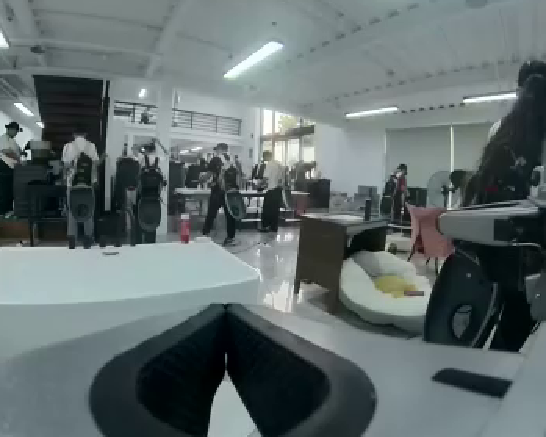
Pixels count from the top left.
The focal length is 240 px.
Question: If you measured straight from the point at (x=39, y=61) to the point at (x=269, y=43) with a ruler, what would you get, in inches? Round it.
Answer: Looks like 129 inches.

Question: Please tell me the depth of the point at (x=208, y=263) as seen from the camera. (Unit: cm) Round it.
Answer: That's 131 centimetres.

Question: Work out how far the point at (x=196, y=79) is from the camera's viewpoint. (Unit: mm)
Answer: It's 3601 millimetres away.

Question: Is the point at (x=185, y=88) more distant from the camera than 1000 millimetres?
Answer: Yep

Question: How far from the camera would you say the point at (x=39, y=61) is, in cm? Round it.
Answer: 184 centimetres or so.

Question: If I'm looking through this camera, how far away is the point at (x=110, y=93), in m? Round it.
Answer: About 3.45 metres from the camera.

